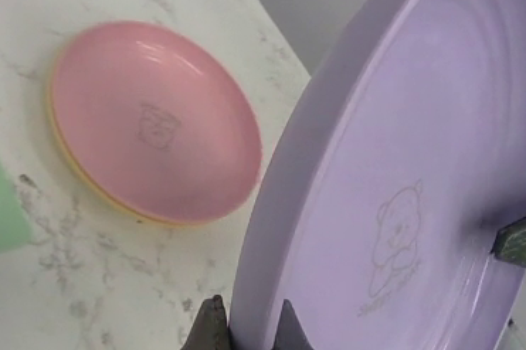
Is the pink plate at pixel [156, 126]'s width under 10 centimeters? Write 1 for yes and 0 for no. 0
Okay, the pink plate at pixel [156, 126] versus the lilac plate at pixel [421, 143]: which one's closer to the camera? Weighing the pink plate at pixel [156, 126] against the lilac plate at pixel [421, 143] for camera distance, the nearer is the lilac plate.
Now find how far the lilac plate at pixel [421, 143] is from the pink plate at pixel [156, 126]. The distance separating the pink plate at pixel [156, 126] and the lilac plate at pixel [421, 143] is roughly 35.9 centimeters.
